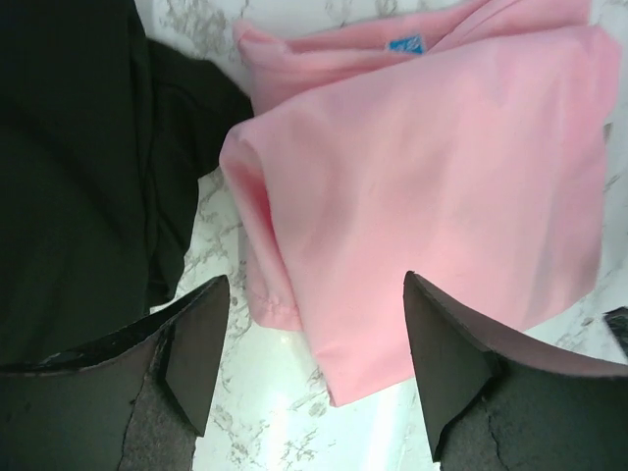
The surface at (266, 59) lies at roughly 0.17 metres from the camera.
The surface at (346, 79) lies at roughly 0.17 metres from the camera.
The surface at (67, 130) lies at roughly 0.17 metres from the camera.
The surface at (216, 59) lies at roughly 0.19 metres from the camera.
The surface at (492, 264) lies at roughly 0.23 metres from the camera.
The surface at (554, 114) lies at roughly 0.21 metres from the camera.
